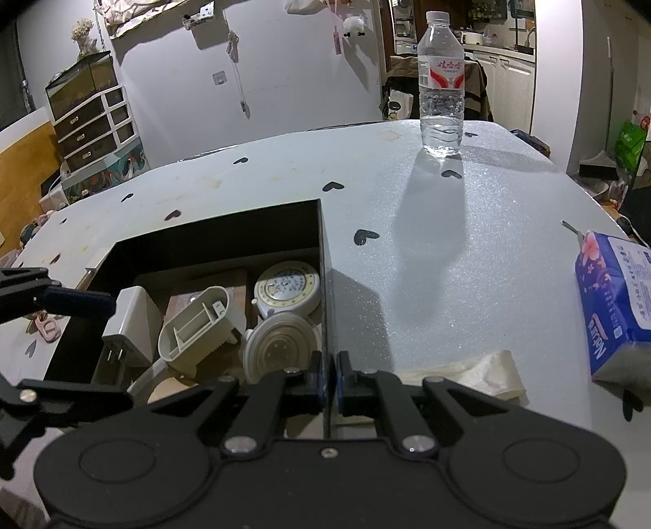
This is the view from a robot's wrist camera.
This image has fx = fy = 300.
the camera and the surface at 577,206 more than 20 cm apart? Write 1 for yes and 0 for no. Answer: 1
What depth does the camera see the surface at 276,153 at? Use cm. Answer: ~48.5 cm
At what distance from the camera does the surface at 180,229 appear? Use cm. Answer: ~22.5 cm
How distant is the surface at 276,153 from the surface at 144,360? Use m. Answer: ~0.406 m
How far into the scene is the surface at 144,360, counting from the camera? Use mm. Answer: ~196 mm
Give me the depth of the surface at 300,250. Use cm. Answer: ~24.4 cm
